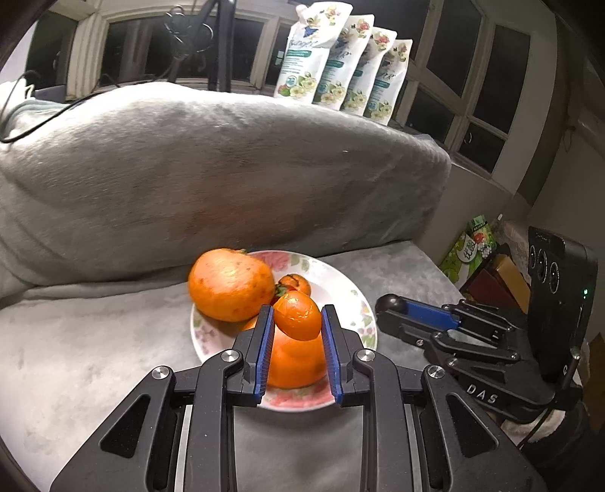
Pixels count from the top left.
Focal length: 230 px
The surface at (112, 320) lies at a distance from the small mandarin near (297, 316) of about 0.207 meters.
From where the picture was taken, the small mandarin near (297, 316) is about 0.114 meters away.
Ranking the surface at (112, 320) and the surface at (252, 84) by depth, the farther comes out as the surface at (252, 84).
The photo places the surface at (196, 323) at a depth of 0.184 meters.
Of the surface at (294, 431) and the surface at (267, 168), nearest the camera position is the surface at (294, 431).
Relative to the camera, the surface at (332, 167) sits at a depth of 0.242 meters.
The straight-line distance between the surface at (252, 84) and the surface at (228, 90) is 0.716 meters.
